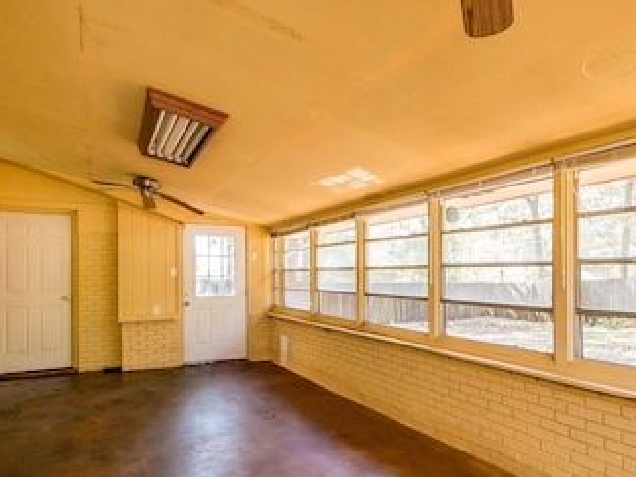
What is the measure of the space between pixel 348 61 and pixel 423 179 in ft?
5.83

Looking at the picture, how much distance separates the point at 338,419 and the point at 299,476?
121cm

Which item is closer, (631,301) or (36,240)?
(631,301)

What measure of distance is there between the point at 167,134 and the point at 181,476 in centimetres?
238

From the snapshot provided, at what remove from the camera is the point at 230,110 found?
2860 mm

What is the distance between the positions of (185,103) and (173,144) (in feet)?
2.62

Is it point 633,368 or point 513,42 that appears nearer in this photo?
point 513,42

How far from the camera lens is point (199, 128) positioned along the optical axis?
3.21 m

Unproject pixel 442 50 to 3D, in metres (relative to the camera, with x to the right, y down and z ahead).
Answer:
(0.54, -0.76, 1.80)

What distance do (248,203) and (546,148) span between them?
12.4 ft

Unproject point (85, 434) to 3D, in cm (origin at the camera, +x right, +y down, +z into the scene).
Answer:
(-190, 170, 391)

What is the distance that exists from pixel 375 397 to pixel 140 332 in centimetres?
380

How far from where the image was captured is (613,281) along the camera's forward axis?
87.6 inches

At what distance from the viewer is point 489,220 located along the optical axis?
10.3 feet

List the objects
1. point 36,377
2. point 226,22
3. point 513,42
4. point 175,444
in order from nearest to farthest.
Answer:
1. point 513,42
2. point 226,22
3. point 175,444
4. point 36,377

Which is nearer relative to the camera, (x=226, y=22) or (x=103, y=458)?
(x=226, y=22)

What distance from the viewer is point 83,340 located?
6.42 metres

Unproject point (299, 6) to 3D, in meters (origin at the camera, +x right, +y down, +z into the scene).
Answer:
(-0.04, -0.86, 1.75)

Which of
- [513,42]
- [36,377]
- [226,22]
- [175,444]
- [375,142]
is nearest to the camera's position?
[513,42]

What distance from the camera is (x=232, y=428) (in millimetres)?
3884

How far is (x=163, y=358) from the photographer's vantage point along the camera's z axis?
21.6 ft

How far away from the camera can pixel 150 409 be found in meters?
4.60

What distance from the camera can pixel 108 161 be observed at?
4.91 metres
